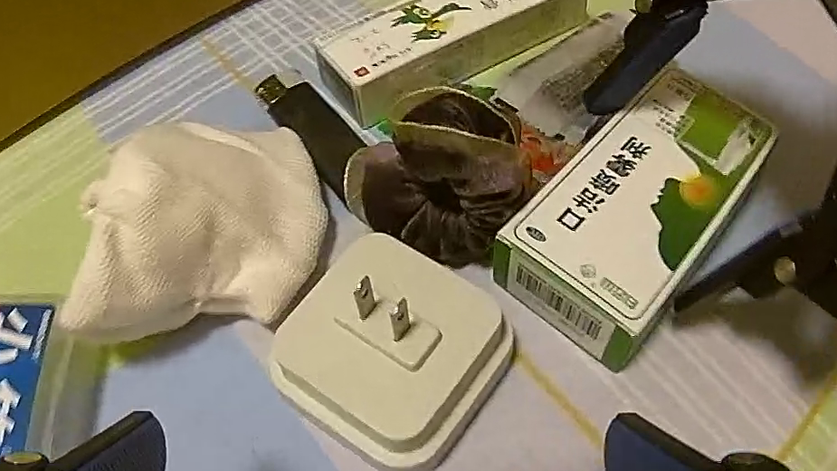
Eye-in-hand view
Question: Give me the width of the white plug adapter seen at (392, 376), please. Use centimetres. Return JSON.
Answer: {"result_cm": 6.3}

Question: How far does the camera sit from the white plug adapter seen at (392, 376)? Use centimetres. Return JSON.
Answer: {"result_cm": 19.6}

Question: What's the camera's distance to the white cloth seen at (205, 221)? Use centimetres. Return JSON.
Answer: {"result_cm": 21.4}

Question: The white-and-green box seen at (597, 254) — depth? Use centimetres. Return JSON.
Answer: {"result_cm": 20.8}

